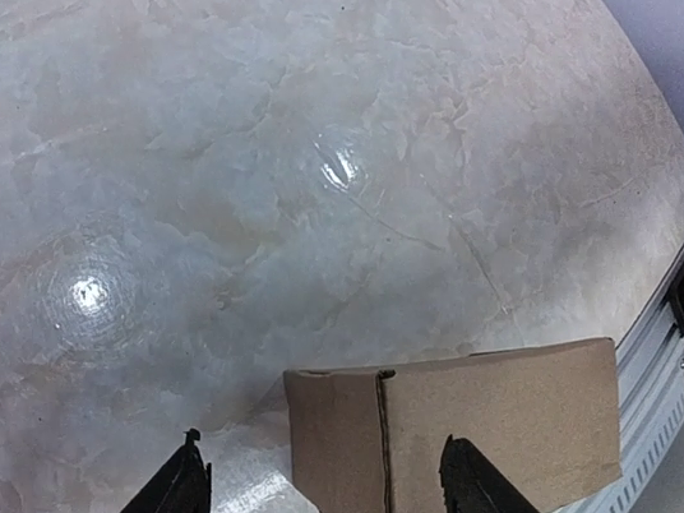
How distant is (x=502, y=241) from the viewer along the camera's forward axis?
0.279 metres

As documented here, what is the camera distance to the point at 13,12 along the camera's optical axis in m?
0.192

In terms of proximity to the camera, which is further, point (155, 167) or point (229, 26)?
point (229, 26)

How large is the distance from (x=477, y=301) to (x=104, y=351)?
0.675ft

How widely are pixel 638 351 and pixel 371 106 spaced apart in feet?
0.951

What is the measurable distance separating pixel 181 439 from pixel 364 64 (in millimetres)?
240

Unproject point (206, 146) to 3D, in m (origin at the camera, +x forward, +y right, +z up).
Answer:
(0.221, -0.070, 0.057)

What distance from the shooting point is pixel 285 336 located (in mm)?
216

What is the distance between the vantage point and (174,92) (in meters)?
0.221

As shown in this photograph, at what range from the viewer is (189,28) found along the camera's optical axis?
0.761 ft

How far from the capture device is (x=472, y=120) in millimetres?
295

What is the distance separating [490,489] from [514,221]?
0.795 feet

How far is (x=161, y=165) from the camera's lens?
21.0 centimetres

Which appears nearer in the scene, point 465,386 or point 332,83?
point 465,386

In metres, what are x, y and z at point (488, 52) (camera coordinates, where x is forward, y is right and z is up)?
(0.321, 0.118, 0.160)

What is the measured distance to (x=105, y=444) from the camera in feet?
0.567

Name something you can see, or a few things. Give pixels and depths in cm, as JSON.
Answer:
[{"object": "box", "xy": [484, 425], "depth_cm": 12.9}]

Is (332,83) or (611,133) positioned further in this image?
(611,133)
